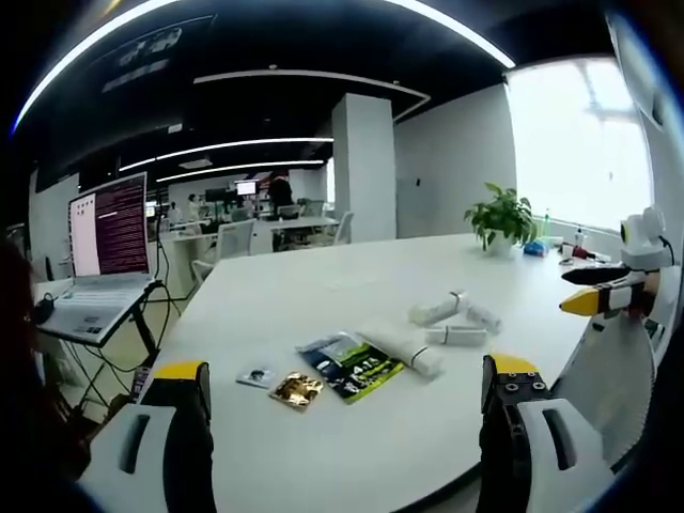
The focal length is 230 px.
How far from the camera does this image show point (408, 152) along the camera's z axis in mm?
3698

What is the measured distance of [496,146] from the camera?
2.10m

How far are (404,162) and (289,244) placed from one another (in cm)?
251.5

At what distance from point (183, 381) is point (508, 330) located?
0.54 metres

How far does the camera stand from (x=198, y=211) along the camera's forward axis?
3976 millimetres

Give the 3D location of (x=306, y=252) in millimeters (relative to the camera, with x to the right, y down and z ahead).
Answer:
(-212, -26, 1167)

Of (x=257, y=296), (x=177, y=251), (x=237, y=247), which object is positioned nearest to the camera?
(x=257, y=296)

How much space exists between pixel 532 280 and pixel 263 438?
90.3cm

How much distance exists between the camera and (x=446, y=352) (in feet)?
1.19

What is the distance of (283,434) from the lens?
0.21 metres

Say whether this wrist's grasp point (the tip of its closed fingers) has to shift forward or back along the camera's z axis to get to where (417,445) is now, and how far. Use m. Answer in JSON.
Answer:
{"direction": "forward", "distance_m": 0.067}

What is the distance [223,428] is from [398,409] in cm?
24.0

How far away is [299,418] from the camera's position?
0.799 ft

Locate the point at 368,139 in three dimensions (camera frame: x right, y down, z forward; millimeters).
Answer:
(299, -1672, 2905)

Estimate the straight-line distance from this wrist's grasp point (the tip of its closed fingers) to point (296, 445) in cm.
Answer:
20.0

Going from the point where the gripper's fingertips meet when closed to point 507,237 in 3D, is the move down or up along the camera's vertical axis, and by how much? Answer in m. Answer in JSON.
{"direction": "up", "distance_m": 0.145}

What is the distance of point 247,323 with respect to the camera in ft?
1.59

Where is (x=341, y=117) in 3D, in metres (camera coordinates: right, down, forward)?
(-0.084, -2.104, 2.940)

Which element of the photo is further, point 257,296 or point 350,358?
point 257,296

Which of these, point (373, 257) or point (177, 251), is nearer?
point (373, 257)

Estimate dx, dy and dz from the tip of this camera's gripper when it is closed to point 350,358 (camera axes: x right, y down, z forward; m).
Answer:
(0.008, 0.122, 0.240)

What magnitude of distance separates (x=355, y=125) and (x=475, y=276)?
2.86m

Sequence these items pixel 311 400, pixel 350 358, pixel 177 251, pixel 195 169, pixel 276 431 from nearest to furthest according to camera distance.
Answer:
pixel 276 431, pixel 311 400, pixel 350 358, pixel 177 251, pixel 195 169

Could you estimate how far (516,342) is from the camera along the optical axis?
0.34 m

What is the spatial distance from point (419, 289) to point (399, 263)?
0.916 ft

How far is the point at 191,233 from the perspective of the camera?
2251mm

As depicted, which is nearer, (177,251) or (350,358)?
(350,358)
